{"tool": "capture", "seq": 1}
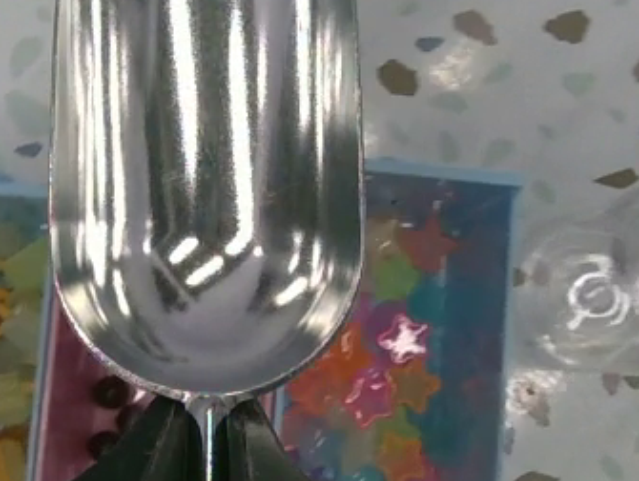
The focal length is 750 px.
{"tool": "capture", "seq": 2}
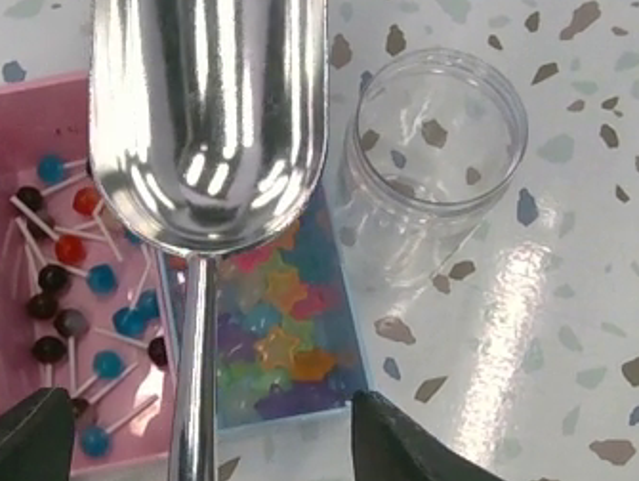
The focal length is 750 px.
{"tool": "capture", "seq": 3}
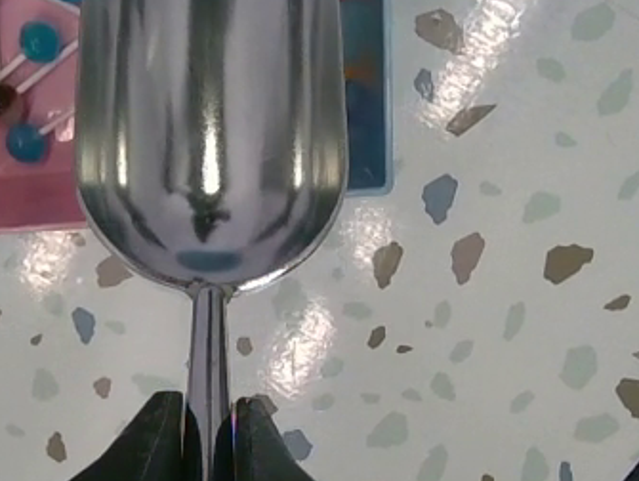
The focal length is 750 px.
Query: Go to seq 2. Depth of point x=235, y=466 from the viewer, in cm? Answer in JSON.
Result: {"answer_cm": 34.2}
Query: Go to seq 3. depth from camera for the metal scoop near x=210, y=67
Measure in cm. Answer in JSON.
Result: {"answer_cm": 12.9}
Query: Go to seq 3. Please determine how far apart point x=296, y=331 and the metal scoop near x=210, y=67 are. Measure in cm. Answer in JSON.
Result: {"answer_cm": 18.5}
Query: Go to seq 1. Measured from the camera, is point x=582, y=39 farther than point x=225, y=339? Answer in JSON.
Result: {"answer": true}
